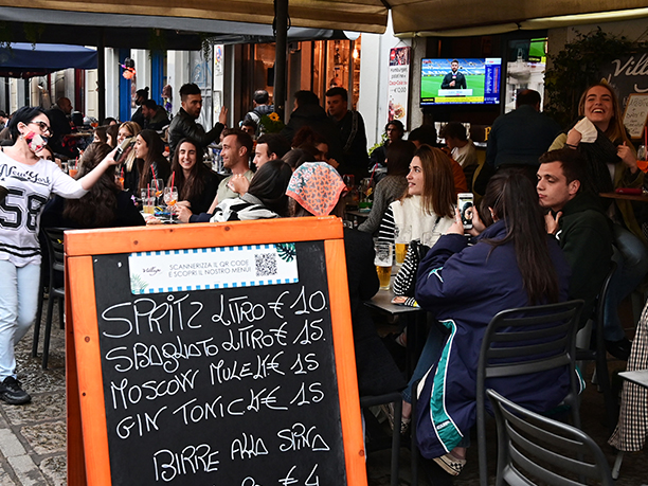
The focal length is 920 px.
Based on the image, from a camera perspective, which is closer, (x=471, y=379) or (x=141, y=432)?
(x=141, y=432)

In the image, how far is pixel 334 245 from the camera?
2.93 metres

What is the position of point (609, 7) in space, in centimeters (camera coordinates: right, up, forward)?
(204, 168, 673)

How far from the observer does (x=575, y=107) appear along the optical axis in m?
10.0

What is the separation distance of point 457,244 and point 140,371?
6.04ft

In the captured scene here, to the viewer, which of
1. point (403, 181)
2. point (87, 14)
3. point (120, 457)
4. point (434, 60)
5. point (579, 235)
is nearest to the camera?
point (120, 457)

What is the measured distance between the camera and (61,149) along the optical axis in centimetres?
1282

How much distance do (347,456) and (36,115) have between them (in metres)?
3.22

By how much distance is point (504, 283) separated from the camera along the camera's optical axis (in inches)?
150

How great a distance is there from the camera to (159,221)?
621cm

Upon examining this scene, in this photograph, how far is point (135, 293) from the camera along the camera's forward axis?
2645 millimetres

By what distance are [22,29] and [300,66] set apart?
7.58 metres

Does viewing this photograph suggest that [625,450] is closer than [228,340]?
No

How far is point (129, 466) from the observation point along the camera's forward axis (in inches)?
101

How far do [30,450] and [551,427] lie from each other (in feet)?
9.79

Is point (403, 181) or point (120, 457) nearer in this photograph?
point (120, 457)

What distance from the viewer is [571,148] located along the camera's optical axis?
552 cm

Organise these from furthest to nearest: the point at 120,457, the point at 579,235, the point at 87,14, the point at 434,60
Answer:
the point at 434,60, the point at 87,14, the point at 579,235, the point at 120,457

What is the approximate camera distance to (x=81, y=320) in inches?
101

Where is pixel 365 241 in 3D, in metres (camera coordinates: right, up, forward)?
(0.17, 0.00, 3.87)

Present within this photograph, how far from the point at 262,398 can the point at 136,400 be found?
389 millimetres

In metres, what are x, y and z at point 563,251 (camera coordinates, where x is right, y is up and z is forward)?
(1.18, -0.04, 4.59)

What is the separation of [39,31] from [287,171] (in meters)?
5.15
